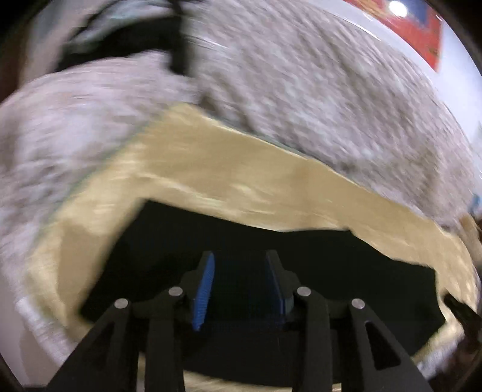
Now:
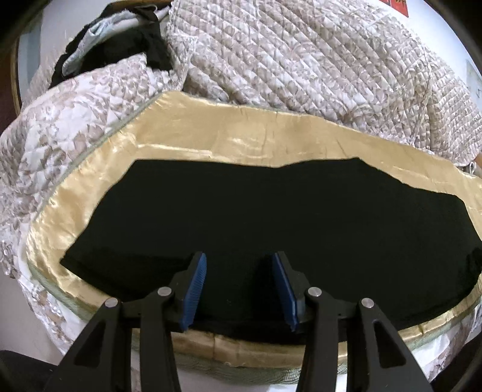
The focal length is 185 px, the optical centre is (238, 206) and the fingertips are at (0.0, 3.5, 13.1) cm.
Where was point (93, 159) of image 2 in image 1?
[93, 187]
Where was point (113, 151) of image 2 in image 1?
[116, 180]
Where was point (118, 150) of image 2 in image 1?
[122, 180]
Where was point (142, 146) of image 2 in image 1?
[147, 177]
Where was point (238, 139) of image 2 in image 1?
[245, 186]
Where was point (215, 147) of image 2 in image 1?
[222, 193]
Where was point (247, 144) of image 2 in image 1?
[253, 195]
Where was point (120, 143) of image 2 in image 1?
[124, 169]
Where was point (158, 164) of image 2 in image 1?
[163, 209]
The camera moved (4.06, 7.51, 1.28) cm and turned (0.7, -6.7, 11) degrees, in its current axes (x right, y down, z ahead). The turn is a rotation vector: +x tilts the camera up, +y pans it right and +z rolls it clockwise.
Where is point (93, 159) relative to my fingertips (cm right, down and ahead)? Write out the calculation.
In image 1: (93, 187)
Lens distortion: too large to triangulate
Depth ≈ 20.0 cm
Right of the camera ≈ -20.9 cm
Down from the camera ≈ -6.7 cm
Offset = (right, down, depth) - fingertips = (-20.9, -6.7, 20.0) - (0.0, 3.5, 13.1) = (-20.9, -10.2, 6.9) cm
Is that point where the fingertips would close? no
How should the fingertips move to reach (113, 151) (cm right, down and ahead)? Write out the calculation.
In image 1: (116, 180)
Lens distortion: too large to triangulate
Depth ≈ 22.5 cm
Right of the camera ≈ -18.8 cm
Down from the camera ≈ -8.3 cm
Offset = (right, down, depth) - fingertips = (-18.8, -8.3, 22.5) - (0.0, 3.5, 13.1) = (-18.8, -11.8, 9.4) cm
Is that point where the fingertips would close? no
